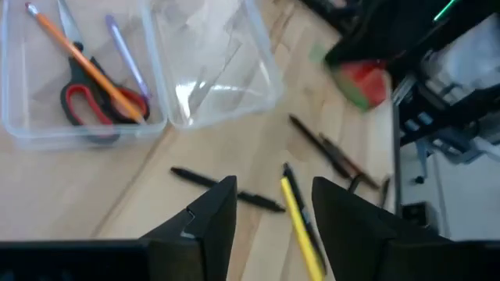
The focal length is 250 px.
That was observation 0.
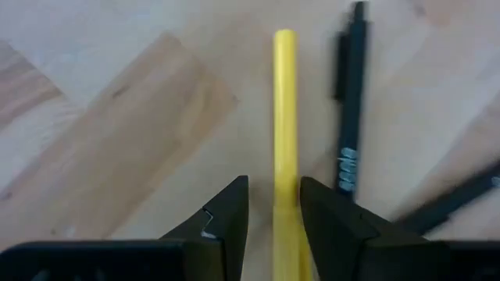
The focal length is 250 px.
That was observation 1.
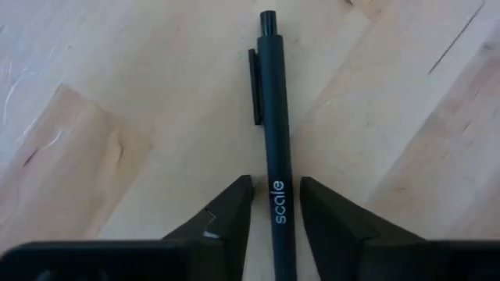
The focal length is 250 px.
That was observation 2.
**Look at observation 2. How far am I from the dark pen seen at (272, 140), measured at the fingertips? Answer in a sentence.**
The dark pen seen at (272, 140) is 29 mm away.

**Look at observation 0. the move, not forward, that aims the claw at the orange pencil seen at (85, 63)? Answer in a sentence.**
Shift 182 mm left and 44 mm up.

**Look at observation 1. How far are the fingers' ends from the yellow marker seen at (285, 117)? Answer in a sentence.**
It's 30 mm.

